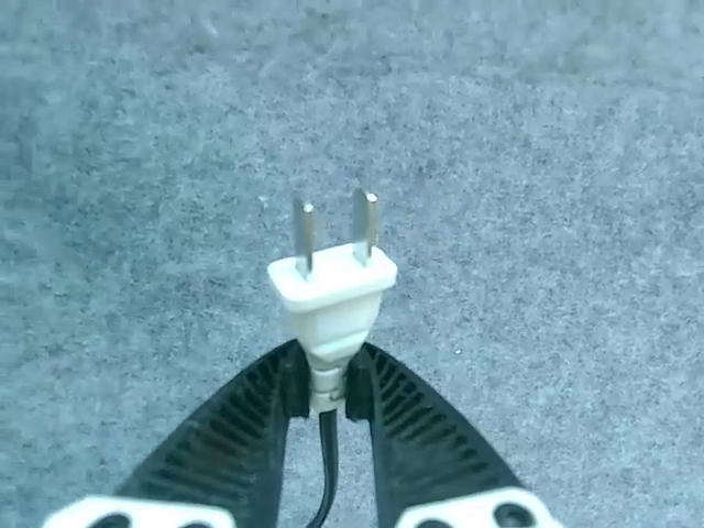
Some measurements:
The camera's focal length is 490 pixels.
distance camera the point at 481,267 around 21.4 cm
What depth would a depth sensor at the camera report for the point at 271,220? around 19.8 cm
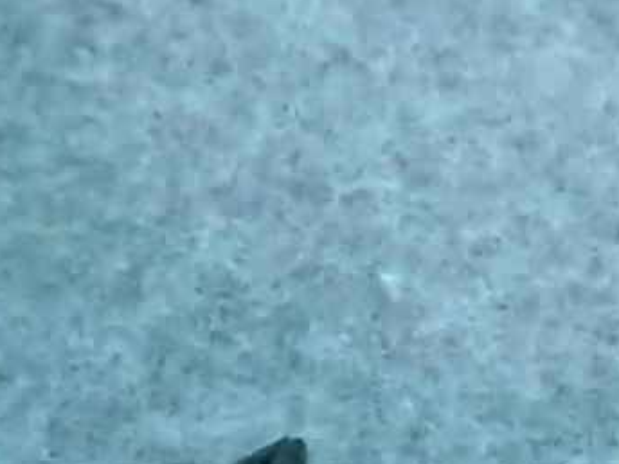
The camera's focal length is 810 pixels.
distance camera the point at 430,132 around 13.1 cm
What depth would a depth sensor at the camera report for the point at 29,308? around 12.8 cm
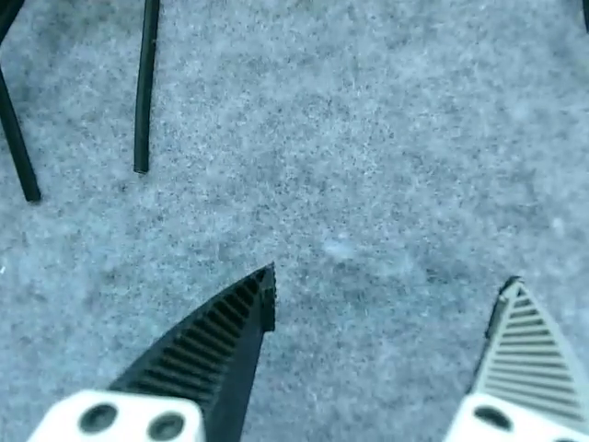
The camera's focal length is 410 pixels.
distance camera the point at 321,87 around 13.5 cm
What depth would a depth sensor at the camera report for the point at 135,103? around 14.2 cm
